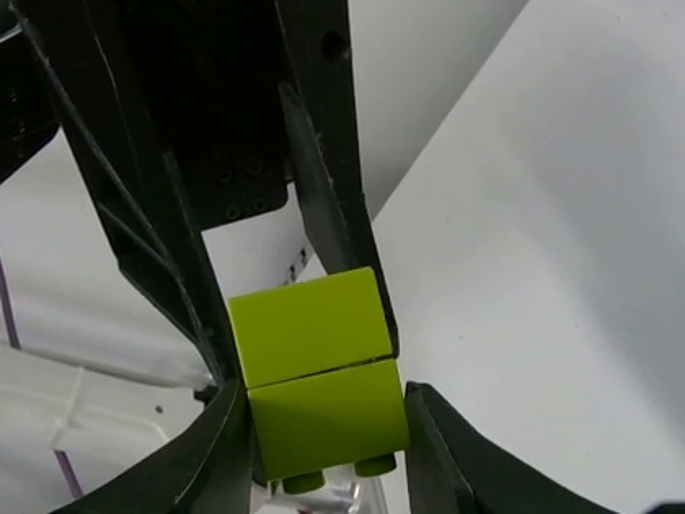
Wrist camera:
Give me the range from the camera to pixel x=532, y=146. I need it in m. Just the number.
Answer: 0.515
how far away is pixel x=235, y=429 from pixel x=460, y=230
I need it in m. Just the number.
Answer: 0.468
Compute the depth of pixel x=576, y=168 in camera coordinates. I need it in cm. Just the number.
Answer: 46.4
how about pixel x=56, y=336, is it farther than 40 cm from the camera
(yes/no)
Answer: yes
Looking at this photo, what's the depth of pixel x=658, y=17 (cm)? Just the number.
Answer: 44.3
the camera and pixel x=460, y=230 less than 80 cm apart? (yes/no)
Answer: yes
